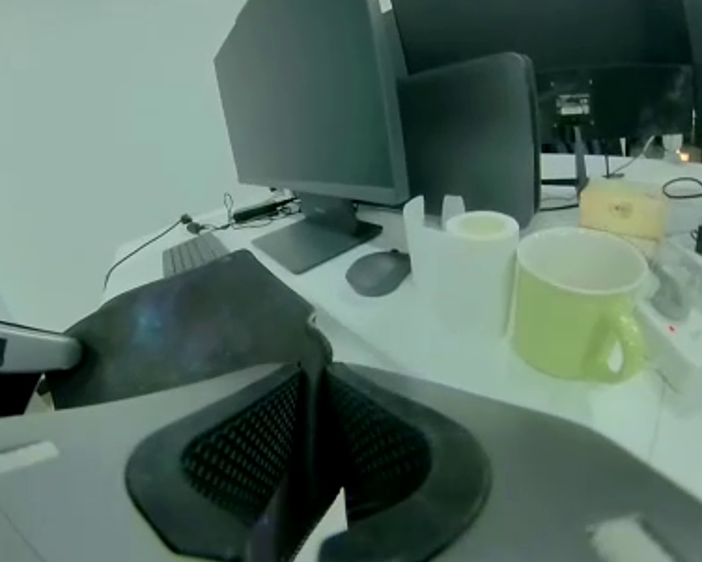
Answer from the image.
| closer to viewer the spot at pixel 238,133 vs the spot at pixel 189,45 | The spot at pixel 238,133 |
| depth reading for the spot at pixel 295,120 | 33.2 cm |
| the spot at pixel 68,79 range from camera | 58.9 cm |
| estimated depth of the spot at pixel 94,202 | 83.8 cm |
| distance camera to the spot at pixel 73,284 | 89.5 cm |
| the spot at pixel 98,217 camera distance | 86.7 cm |
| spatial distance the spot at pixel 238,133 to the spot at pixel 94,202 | 85.9 cm |
